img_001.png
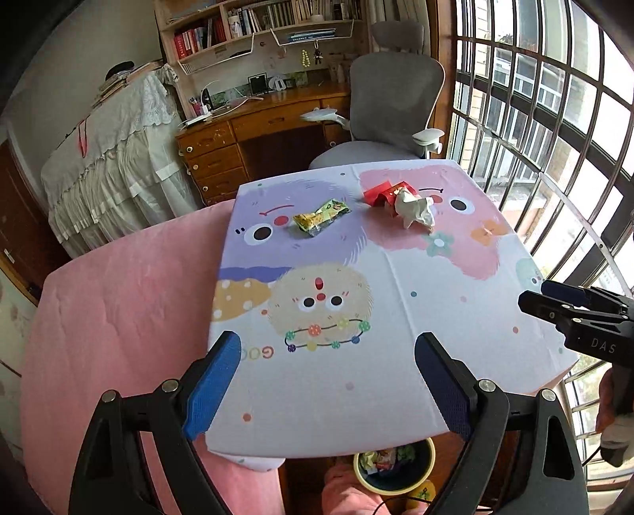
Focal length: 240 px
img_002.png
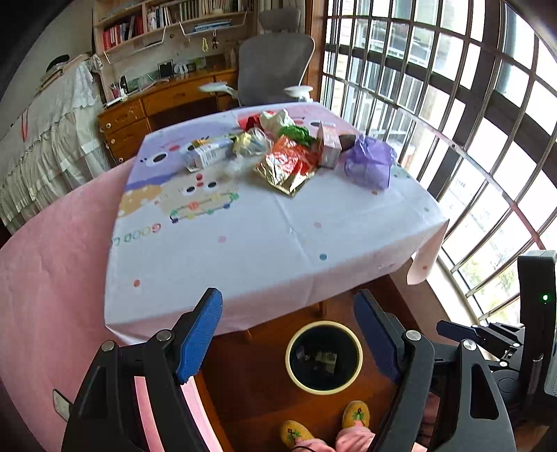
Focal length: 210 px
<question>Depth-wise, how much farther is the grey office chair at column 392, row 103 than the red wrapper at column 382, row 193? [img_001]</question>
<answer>40.6 cm</answer>
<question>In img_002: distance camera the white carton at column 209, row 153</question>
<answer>42.3 cm</answer>
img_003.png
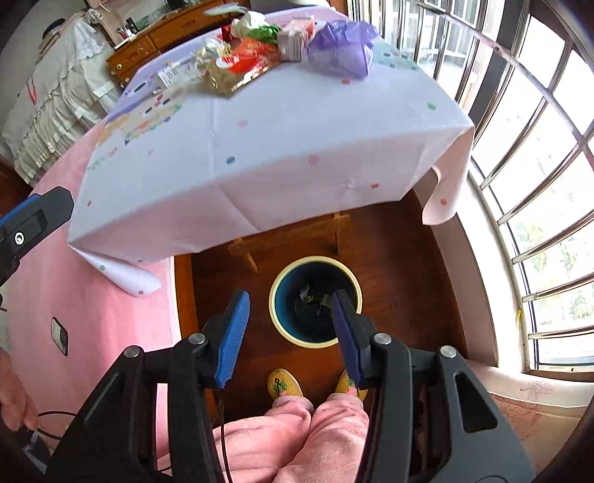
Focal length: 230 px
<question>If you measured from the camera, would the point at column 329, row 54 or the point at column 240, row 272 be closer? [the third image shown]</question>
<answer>The point at column 329, row 54</answer>
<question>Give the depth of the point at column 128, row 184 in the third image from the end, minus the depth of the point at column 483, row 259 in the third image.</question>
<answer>63.2 cm</answer>
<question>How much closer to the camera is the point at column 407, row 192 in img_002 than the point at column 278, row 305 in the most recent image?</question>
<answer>23.0 cm</answer>
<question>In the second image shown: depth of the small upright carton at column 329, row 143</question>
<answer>41.0 cm</answer>
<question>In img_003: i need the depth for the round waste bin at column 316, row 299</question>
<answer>77.7 cm</answer>
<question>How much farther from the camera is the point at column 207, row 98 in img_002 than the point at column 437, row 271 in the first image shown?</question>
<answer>71.8 cm</answer>
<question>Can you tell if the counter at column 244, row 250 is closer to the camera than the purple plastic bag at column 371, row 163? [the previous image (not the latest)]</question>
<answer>Yes</answer>
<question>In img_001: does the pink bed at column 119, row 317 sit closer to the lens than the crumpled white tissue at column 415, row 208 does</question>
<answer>No</answer>
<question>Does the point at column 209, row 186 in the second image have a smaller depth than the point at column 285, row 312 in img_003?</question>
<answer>Yes</answer>
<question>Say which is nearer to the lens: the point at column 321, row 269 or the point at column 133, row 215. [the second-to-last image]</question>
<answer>The point at column 321, row 269</answer>
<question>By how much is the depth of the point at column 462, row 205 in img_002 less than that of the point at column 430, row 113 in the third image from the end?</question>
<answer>28.5 cm</answer>
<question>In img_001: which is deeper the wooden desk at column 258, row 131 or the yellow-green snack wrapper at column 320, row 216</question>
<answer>The wooden desk</answer>
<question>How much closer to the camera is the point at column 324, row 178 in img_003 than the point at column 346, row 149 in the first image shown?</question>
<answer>83.7 cm</answer>
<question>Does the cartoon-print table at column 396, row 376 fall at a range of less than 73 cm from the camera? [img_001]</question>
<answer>Yes</answer>
